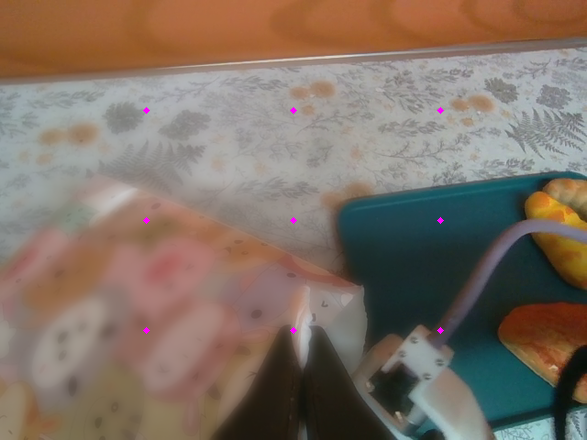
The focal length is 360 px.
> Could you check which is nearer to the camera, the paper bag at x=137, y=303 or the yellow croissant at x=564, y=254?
paper bag
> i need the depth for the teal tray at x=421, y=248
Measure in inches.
17.0
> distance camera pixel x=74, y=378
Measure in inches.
8.4
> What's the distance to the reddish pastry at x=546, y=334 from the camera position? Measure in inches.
13.9
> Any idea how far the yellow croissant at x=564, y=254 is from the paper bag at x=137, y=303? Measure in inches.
17.8
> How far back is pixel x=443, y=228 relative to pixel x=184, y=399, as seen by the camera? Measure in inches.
10.4
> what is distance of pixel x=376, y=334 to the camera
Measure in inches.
14.8
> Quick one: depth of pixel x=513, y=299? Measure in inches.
16.0
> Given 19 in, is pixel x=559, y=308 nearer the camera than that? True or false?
true
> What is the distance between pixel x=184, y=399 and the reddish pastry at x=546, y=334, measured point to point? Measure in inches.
13.9
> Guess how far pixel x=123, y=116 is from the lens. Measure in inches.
20.0
